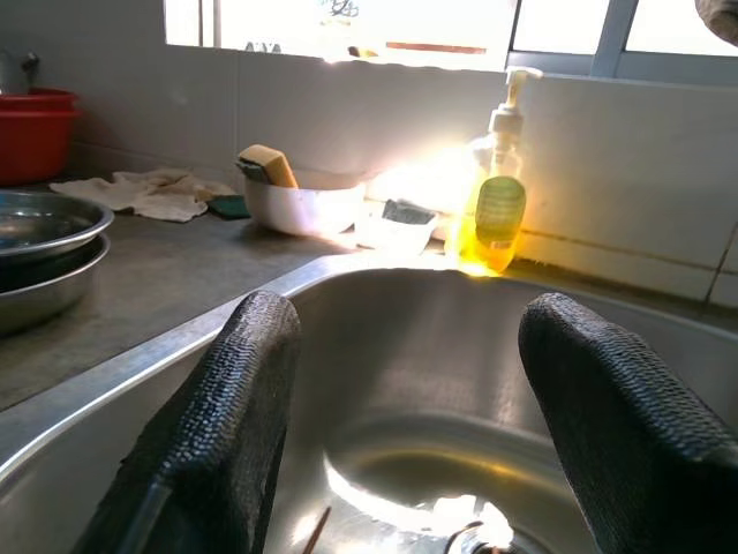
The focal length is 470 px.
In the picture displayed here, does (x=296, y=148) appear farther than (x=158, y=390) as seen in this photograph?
Yes

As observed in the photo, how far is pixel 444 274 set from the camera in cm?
46.1

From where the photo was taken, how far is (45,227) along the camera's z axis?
346 millimetres

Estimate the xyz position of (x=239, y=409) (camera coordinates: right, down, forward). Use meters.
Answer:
(-0.018, 0.018, 0.062)

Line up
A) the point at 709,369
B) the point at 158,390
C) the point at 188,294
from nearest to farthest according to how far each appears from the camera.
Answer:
the point at 158,390
the point at 188,294
the point at 709,369

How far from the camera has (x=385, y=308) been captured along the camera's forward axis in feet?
1.478

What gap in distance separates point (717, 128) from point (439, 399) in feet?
1.174

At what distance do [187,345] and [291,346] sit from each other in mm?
207

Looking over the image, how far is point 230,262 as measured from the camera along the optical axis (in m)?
0.414

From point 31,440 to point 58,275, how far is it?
0.121 metres

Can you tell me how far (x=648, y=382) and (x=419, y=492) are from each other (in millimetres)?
432

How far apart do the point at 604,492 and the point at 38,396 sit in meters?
0.241

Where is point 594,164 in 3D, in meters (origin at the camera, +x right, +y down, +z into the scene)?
(0.218, -0.105, 0.458)

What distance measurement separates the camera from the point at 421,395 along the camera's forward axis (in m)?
0.486

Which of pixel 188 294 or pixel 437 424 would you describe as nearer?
pixel 188 294

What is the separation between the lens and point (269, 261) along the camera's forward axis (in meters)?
0.427

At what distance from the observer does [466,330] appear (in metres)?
0.473

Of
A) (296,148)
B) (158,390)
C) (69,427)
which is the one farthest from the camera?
(296,148)

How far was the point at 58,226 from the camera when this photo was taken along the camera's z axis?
345 millimetres

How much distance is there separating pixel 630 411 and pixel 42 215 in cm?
40.8

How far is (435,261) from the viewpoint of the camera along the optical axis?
47.4 centimetres

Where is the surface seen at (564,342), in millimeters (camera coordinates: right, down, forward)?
(35, 13, 85)
